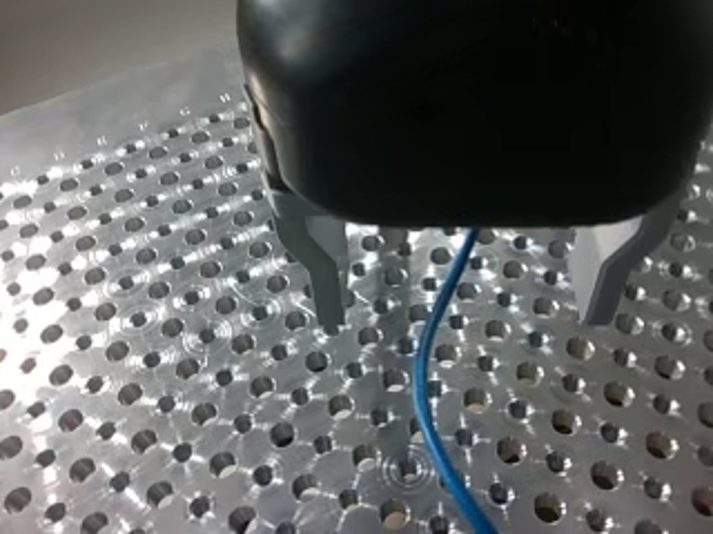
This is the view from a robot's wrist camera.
Compared with the point at (152, 110), is the point at (88, 466) closer to the camera?
Answer:
Yes
Compared with the point at (255, 301), is the point at (366, 508) closer to the camera?
Answer:
Yes
Measure the point at (197, 497) to the point at (255, 301), straight line. In millimetres, please.
Answer:
Approx. 74 mm
Where along the depth axis is the point at (197, 497), counting from the camera in millimetres?
Answer:
Approx. 209 mm
Estimate the distance from the camera to the point at (511, 305). In millimetres, please.
Answer:
Approx. 238 mm
Please report the distance between the lens and the point at (653, 323). In millimetres, please.
Answer:
Approx. 225 mm
If I drew a straight line from the point at (653, 323) to the point at (152, 110), how long would it be in millimetres?
Answer:
Approx. 249 mm
